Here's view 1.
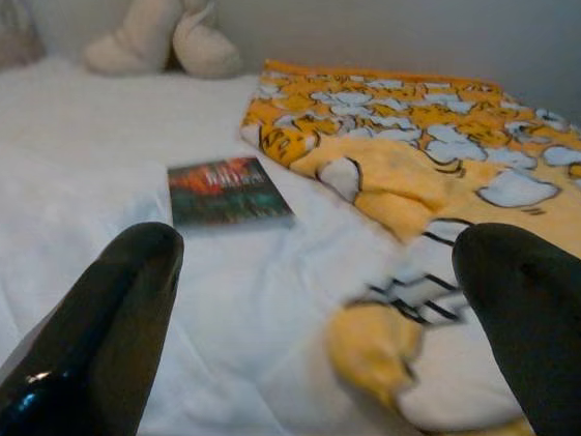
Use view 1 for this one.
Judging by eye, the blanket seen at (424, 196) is 48.9 cm from the camera.
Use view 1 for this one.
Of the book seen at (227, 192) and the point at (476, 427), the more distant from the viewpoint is the book seen at (227, 192).
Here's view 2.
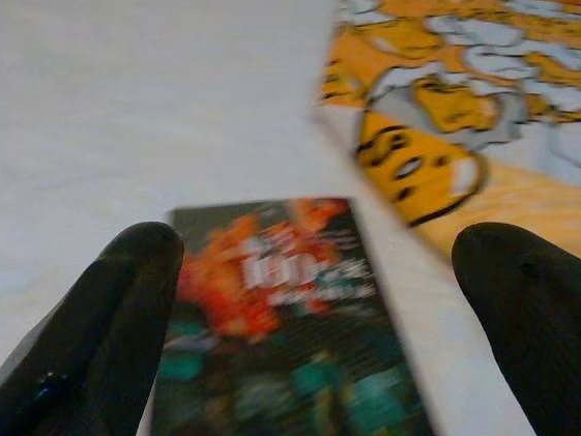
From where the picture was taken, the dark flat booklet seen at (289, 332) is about 23.7 cm away.
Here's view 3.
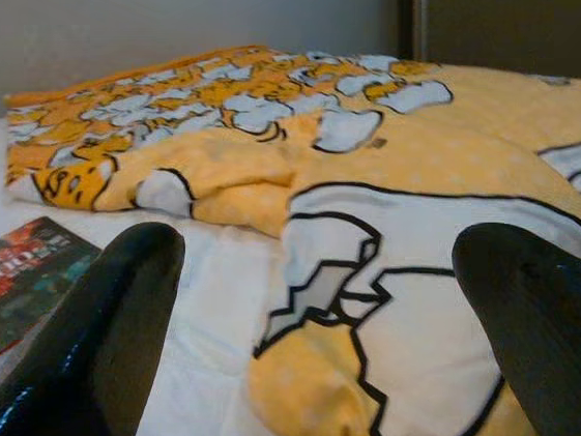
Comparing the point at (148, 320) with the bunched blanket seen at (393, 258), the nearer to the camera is the point at (148, 320).
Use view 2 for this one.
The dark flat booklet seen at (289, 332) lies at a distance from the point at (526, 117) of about 38.6 cm.
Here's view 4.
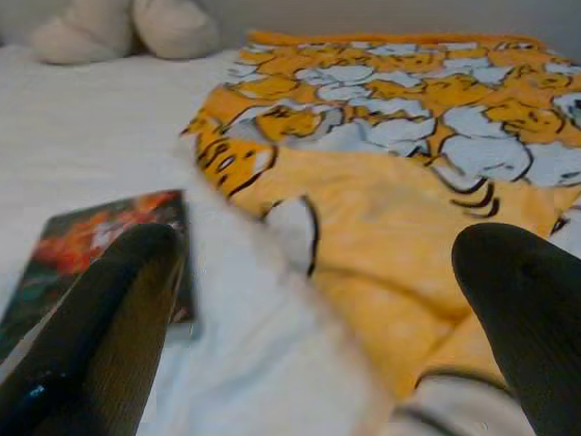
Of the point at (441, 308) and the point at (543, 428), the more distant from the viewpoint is the point at (441, 308).
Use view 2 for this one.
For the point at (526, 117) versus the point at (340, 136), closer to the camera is the point at (340, 136).
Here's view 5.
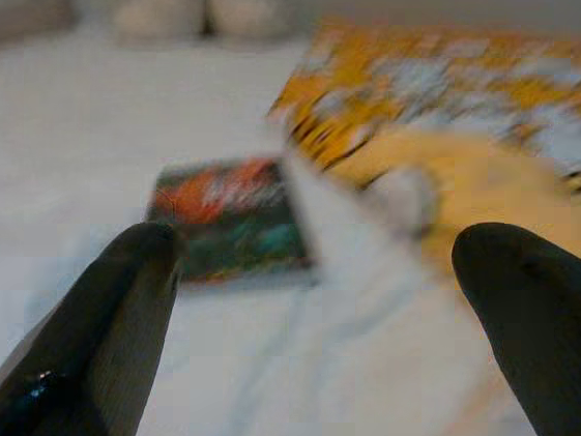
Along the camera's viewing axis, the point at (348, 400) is 24.7 cm out.
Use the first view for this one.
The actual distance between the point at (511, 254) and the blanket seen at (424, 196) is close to 42.2 cm.
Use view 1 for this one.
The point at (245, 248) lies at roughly 45.0 cm from the camera.
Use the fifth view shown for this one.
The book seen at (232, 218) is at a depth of 38.7 cm.
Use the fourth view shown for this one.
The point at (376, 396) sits 25.4 cm from the camera.
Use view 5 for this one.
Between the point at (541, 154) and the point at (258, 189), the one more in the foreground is the point at (258, 189).
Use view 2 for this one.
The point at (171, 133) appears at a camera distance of 38.0 cm.
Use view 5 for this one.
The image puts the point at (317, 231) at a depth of 38.0 cm.
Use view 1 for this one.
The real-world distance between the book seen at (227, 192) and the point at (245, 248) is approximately 12.4 cm.
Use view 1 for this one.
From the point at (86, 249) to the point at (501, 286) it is 41.9 cm.
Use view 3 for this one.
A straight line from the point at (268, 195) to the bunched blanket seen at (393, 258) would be 15.3 cm long.
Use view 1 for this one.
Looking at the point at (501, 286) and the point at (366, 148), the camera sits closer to the point at (501, 286).
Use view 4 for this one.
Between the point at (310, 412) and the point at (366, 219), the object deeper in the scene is the point at (366, 219).
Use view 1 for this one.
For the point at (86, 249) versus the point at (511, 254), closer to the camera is the point at (511, 254).
